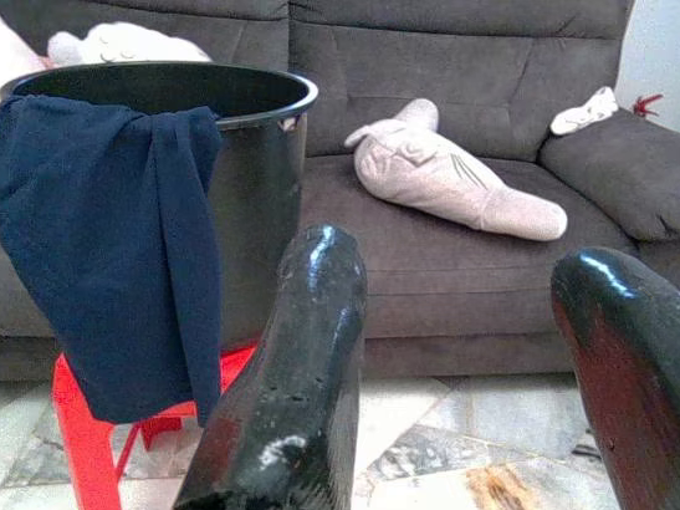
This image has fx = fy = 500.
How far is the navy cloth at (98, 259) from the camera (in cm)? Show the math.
True size ≈ 17.1 cm
Opposite edges: (12, 259), (218, 260)
Apparent size = √((218 - 12)² + (260 - 259)²) = 206 px
Depth = focal length · true size / apparent size = 500 · 17.1 / 206 = 41.5 cm
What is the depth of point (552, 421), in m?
1.141
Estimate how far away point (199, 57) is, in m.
0.993
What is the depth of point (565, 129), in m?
1.279
